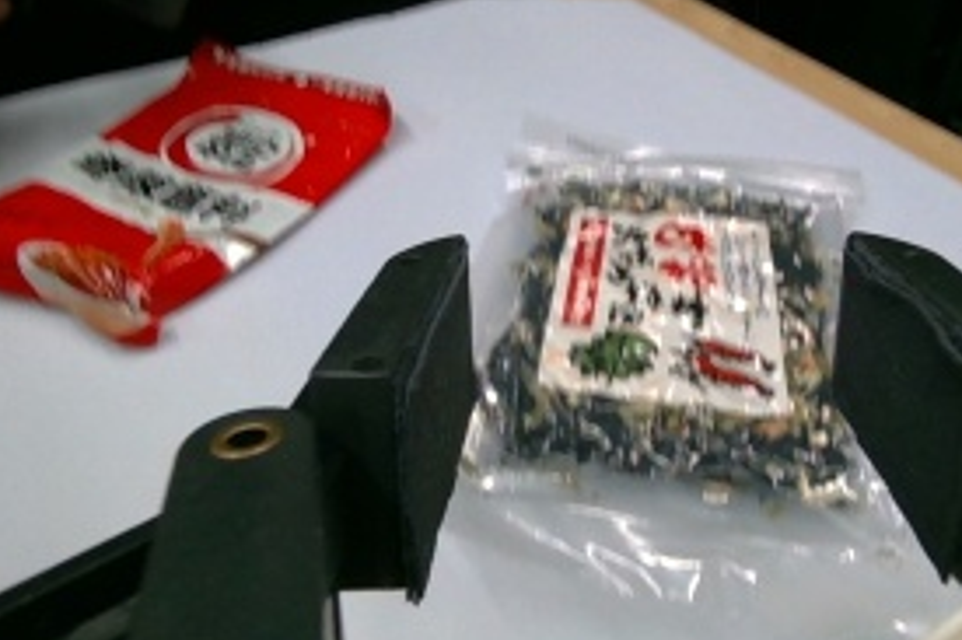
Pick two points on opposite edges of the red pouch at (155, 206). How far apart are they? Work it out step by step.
Actual span ≈ 21.1 cm
Endpoints: (15, 292), (355, 85)
Span in the image = √((355 − 15)² + (292 − 85)²) = 398 px
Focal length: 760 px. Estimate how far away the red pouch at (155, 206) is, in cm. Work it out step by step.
Distance from the camera = focal length × actual span ÷ span in the image = 760 × 21.1 ÷ 398 = 40.3 cm
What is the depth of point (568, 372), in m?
0.302
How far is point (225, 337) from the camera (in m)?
0.336
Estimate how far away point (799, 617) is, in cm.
24.6
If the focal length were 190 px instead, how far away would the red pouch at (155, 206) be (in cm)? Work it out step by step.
Distance from the camera = focal length × actual span ÷ span in the image = 190 × 21.1 ÷ 398 = 10.1 cm
